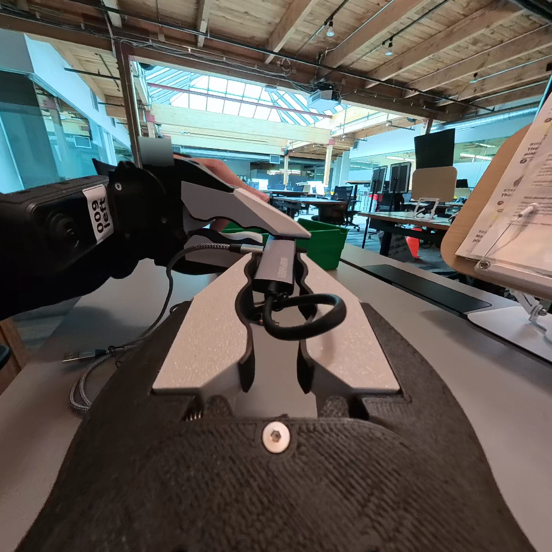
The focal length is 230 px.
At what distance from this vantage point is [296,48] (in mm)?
4487

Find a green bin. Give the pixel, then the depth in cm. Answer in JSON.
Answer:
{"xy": [322, 242], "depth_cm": 52.9}

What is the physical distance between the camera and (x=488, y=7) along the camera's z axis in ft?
10.73

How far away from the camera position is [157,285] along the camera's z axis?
44.9 cm

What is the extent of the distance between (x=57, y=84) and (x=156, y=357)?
6.71m

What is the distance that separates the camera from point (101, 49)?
147.09 inches

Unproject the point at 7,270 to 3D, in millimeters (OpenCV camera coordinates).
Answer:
(-138, -3, 119)

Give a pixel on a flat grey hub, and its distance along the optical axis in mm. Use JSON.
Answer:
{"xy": [276, 268], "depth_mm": 127}

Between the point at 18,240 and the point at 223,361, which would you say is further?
the point at 18,240

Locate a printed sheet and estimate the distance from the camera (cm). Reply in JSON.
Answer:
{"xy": [513, 209], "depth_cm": 30.5}

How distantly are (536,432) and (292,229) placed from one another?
272 millimetres

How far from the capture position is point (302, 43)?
14.128 feet

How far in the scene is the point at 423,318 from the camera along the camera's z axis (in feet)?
1.22

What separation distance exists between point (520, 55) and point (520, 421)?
6.62m

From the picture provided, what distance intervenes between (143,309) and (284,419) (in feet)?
1.23

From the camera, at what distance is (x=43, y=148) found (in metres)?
4.06

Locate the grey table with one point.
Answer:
(448, 373)

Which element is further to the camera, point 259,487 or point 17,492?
point 17,492

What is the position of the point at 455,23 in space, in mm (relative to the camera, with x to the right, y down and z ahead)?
(2831, -3977, 3646)

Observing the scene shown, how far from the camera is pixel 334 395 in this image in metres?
0.07
